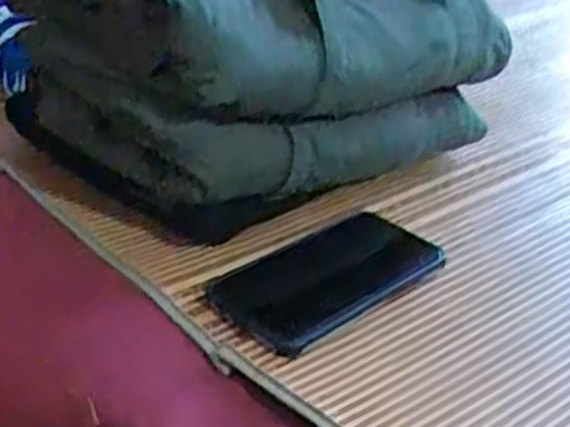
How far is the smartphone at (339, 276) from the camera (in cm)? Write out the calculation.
Opposite edges: (237, 329), (421, 237)
Physical size across the view: about 13.4 cm
Apparent size = sqrt((421 - 237)^2 + (329 - 237)^2) = 206 px
Focal length: about 820 px
Depth = focal length * physical size / apparent size = 820 * 13.4 / 206 = 53.3 cm
